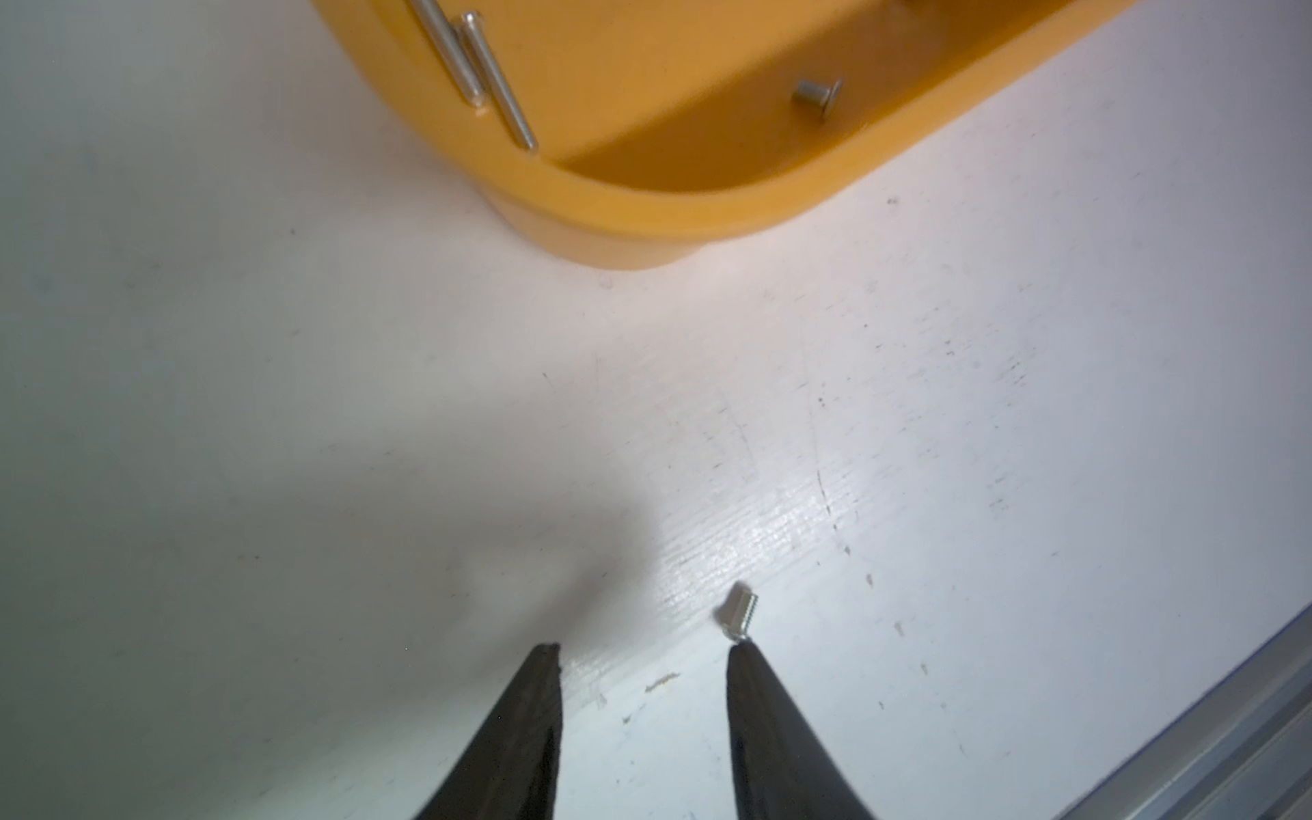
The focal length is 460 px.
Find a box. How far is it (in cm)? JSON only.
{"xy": [638, 206], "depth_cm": 6.2}
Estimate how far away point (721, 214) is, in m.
0.06
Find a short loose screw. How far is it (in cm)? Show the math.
Position in the image: (739, 613)
Edge pixels: (724, 633), (754, 593)
Size in pixels = sqrt((754 - 724)^2 + (633 - 593)^2) = 50 px
Actual size ≈ 1.4 cm
Depth = focal length * actual size / size in pixels = 460 * 1.4 / 50 = 12.9 cm
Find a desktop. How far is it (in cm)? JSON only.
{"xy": [285, 425], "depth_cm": 11.3}
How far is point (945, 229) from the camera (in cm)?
14.7
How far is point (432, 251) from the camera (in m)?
0.12
